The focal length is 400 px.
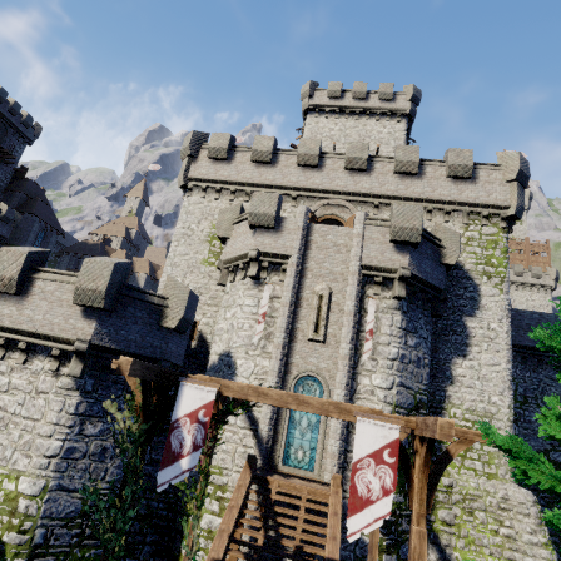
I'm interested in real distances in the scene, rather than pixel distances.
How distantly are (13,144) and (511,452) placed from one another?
65089 mm

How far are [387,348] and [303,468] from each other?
6.21m

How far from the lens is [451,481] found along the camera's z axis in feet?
63.2

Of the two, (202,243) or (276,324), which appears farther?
(202,243)

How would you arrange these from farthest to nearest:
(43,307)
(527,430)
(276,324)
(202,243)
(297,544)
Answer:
(527,430)
(202,243)
(276,324)
(43,307)
(297,544)

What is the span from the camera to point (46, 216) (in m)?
54.6

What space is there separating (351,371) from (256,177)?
45.2ft

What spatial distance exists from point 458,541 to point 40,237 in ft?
188

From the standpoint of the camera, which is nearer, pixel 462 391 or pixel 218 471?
pixel 218 471

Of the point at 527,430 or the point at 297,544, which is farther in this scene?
the point at 527,430

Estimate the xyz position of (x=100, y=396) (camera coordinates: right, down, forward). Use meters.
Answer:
(-7.01, 4.45, 15.70)

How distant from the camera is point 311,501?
54.9 ft

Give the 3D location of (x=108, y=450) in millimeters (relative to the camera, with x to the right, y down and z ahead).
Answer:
(-6639, 6457, 15682)

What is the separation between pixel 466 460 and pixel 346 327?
8.63m

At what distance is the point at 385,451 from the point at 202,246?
18.8m

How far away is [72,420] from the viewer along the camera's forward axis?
49.2 feet

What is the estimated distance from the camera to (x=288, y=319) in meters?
18.7

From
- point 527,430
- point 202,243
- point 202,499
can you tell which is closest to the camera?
point 202,499

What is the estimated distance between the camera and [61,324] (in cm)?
1545

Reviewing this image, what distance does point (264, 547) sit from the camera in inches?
461

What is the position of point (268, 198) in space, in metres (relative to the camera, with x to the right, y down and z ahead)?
(-0.62, -4.25, 20.17)

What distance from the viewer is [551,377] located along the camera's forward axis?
2816 cm

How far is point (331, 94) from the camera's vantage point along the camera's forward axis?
39375mm
